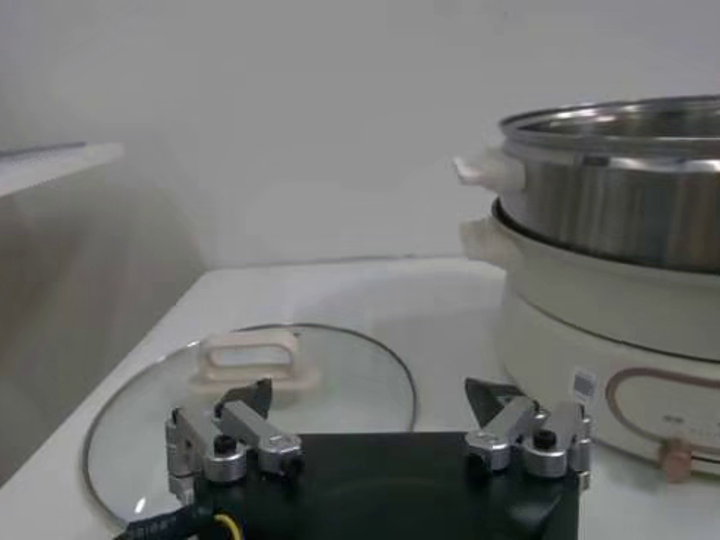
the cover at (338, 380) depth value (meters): 0.45
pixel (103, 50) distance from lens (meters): 0.66
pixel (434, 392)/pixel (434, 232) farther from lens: pixel (434, 232)
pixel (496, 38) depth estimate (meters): 0.63
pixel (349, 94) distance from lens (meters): 0.67
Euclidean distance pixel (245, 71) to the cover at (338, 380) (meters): 0.45
